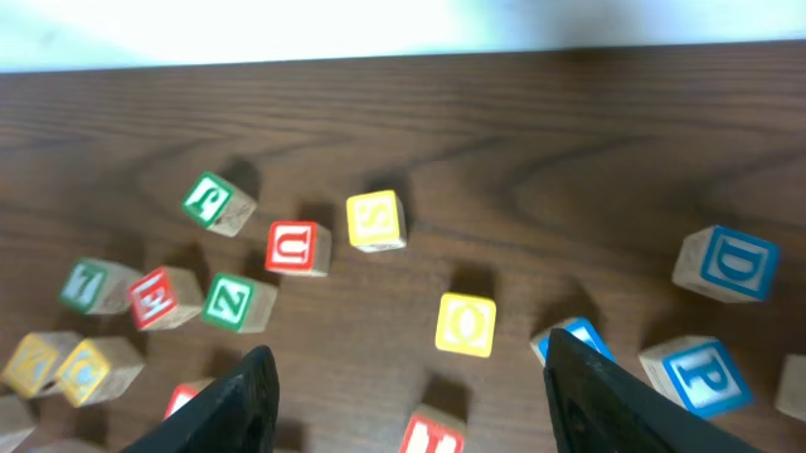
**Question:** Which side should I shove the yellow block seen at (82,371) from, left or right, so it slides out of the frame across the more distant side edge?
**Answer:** left

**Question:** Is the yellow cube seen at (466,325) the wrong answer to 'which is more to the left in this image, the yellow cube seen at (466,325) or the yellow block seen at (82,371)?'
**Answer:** yes

